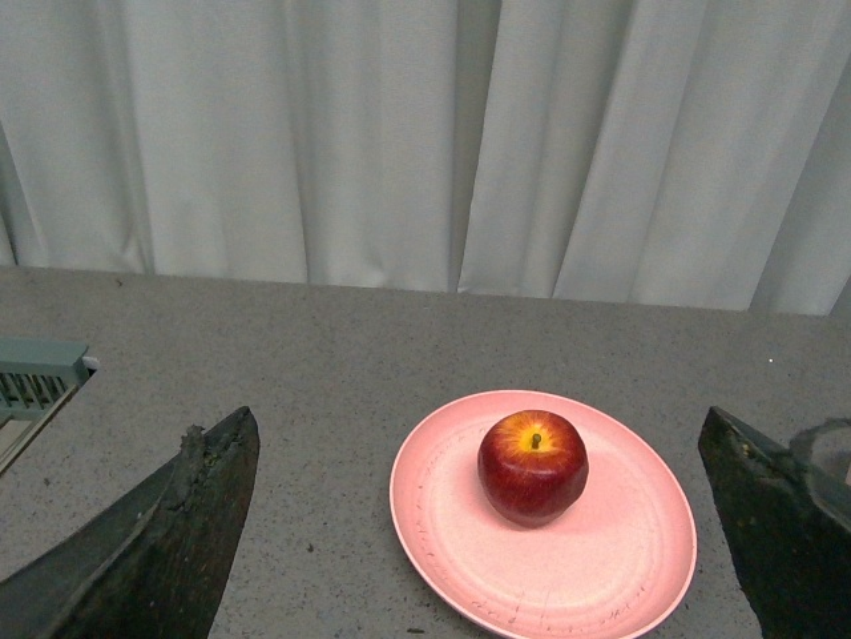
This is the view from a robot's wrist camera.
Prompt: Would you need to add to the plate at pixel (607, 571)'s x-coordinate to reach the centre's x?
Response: no

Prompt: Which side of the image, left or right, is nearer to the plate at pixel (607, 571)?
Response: right

